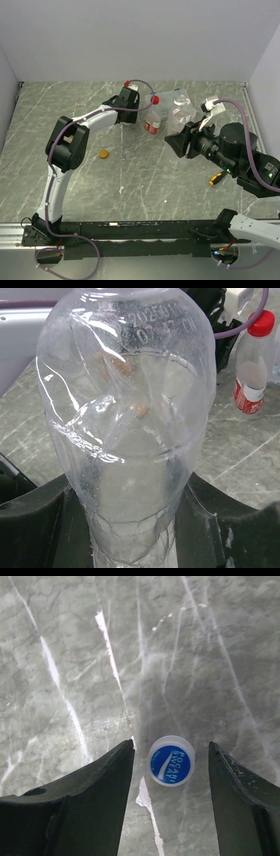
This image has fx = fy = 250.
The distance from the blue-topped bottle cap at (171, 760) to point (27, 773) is 4 in.
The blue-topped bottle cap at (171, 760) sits 6 in from the camera.
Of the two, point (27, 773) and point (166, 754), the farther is point (27, 773).
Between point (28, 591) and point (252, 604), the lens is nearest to point (252, 604).
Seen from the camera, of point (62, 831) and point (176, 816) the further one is point (176, 816).
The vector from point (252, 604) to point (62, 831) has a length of 6 in.
